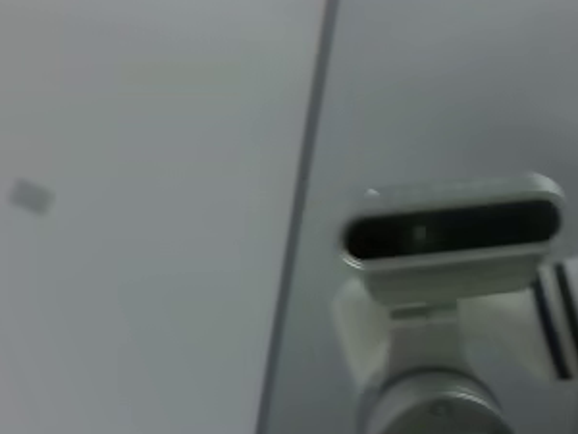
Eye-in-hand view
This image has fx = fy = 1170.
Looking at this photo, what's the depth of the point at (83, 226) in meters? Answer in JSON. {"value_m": 0.871}
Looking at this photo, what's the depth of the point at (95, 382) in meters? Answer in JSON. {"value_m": 0.871}
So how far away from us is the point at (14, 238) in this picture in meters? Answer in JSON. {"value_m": 0.868}
